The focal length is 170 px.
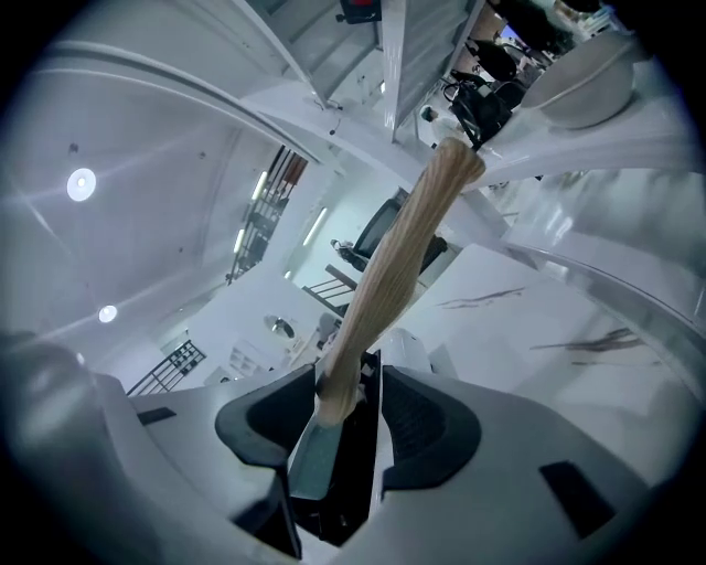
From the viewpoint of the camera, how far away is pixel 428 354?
24.1 centimetres

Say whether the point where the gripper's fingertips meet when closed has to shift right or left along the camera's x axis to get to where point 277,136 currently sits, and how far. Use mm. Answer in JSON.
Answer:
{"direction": "left", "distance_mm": 994}

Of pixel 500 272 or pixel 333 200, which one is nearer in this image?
pixel 500 272

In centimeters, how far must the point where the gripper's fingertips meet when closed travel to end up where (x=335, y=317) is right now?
232.0

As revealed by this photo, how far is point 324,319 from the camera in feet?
7.967

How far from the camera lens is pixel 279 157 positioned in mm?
3193

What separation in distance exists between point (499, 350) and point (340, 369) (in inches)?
7.00

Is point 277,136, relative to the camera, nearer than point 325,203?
Yes

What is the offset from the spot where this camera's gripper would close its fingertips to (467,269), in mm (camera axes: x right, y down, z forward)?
(227, -77, 175)

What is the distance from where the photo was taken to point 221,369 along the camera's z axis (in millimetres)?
3390

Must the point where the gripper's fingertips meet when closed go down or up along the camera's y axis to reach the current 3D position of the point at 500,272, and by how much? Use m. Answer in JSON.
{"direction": "up", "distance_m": 0.069}

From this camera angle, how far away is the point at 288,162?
3.262 metres

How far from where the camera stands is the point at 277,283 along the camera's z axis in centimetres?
249.2

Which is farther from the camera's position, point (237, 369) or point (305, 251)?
point (305, 251)

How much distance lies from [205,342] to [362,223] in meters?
4.966

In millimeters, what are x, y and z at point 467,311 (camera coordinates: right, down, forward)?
(175, 44, 223)

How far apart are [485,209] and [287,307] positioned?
2682 millimetres

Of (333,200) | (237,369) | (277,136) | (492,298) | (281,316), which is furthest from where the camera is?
(333,200)

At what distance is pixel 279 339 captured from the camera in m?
2.774

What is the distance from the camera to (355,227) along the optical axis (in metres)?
4.230

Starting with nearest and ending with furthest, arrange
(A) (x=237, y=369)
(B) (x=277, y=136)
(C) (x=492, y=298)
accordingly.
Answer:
(C) (x=492, y=298) < (B) (x=277, y=136) < (A) (x=237, y=369)

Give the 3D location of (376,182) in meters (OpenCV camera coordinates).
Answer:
(0.626, -2.514, 3.811)

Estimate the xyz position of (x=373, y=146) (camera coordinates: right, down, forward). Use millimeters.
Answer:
(119, -752, 767)

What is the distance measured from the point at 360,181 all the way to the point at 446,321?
4.485 m

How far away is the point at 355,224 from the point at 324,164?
1627mm

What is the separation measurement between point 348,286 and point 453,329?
3.535 metres

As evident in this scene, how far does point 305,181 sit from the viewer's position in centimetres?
334.7
